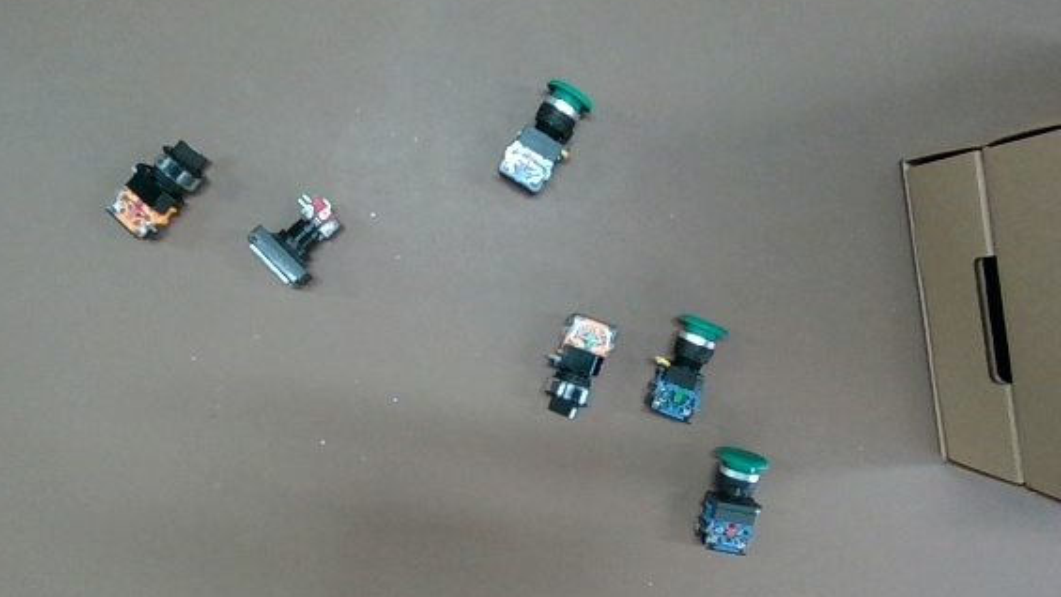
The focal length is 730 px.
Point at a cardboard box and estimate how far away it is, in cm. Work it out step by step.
Position in the image: (983, 203)
Opposite edges: (982, 147), (982, 472)
Span in the image = 472 - 147 = 325 px
Actual span ~ 23.3 cm
Depth = focal length * actual span / span in the image = 730 * 23.3 / 325 = 52.3 cm
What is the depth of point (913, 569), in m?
0.590
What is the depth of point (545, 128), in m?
0.535
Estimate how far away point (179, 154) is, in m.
0.533
